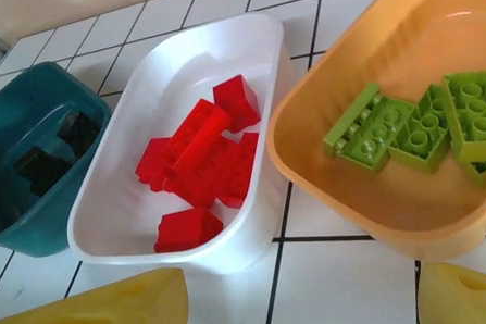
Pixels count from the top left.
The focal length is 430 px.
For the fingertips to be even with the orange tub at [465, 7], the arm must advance 31.8 cm.
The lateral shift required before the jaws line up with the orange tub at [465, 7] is 15.1 cm right.
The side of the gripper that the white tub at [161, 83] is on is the left.
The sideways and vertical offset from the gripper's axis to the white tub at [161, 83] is 13.8 cm left and 8.2 cm down.
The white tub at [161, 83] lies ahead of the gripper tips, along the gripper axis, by 35.1 cm.
